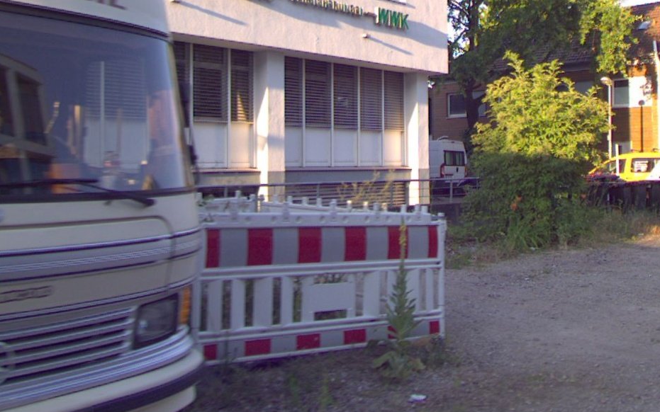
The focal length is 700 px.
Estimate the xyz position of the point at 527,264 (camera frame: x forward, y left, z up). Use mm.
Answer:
(9710, -2722, -760)

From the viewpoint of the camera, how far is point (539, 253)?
10749 mm

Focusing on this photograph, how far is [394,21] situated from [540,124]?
281 inches

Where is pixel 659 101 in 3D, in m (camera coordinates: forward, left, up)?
(30.87, -14.73, 4.48)

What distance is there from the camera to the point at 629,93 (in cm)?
3197

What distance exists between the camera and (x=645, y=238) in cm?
1230

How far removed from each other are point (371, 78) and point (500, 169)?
737cm

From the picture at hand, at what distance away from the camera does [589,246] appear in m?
11.4

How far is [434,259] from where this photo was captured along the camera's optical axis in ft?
32.9

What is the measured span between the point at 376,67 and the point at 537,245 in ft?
28.9

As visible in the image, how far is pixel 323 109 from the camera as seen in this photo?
57.6 ft

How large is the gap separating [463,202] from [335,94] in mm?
5886

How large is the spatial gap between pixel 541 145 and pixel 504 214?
4.49ft

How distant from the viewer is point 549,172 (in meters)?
11.7

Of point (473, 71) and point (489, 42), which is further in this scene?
point (473, 71)

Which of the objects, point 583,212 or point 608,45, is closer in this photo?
point 583,212

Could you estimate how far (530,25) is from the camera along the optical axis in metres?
27.3

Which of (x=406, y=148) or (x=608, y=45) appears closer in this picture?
(x=406, y=148)

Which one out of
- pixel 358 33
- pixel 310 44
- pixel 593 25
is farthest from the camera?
pixel 593 25

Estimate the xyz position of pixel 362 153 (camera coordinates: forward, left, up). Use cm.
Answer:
(1881, -90, 136)

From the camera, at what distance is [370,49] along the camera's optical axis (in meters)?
17.4

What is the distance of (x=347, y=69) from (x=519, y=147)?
24.3ft

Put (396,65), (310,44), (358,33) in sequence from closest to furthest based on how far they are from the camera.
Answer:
1. (310,44)
2. (358,33)
3. (396,65)
